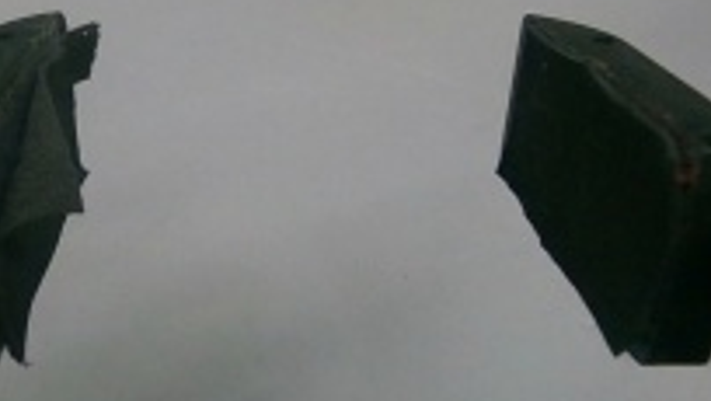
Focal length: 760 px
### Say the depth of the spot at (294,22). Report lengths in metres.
0.204 m

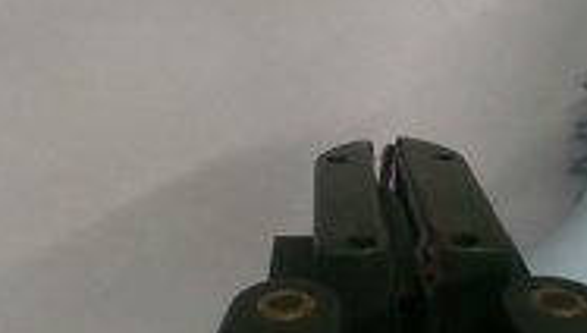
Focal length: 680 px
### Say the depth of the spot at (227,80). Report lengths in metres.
0.132 m

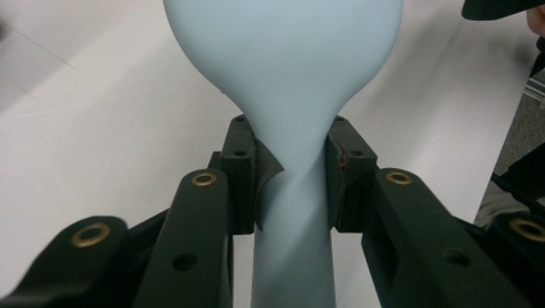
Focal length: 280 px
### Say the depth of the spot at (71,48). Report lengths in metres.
0.200 m

